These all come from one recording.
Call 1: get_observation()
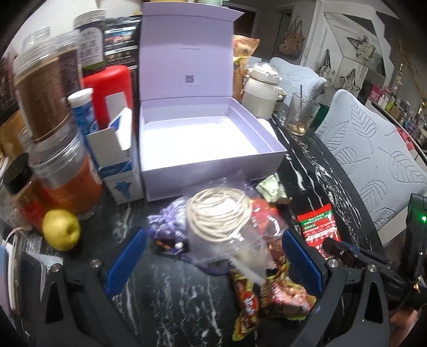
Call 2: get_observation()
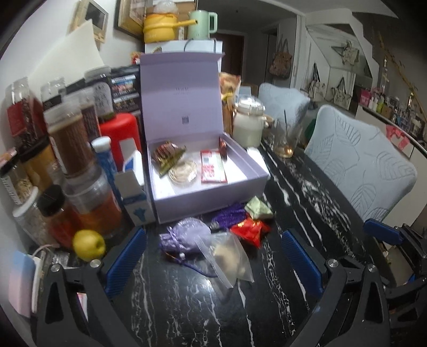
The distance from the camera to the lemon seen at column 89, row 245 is 17.8 cm.
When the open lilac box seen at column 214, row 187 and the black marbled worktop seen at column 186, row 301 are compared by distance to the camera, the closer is the black marbled worktop.
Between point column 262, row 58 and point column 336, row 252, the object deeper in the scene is point column 262, row 58.
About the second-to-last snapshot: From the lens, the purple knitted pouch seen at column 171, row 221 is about 16.7 cm away.
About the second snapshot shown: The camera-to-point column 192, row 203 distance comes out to 27.8 cm.
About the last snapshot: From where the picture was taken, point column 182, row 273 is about 21.0 cm away.
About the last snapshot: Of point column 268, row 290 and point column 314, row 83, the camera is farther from point column 314, row 83.
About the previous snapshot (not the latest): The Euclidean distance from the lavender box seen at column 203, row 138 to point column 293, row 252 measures 27.8 cm.
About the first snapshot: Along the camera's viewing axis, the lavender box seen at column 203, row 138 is 32.4 cm out.
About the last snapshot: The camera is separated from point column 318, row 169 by 45.2 cm.
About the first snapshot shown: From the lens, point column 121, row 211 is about 19.9 cm away.
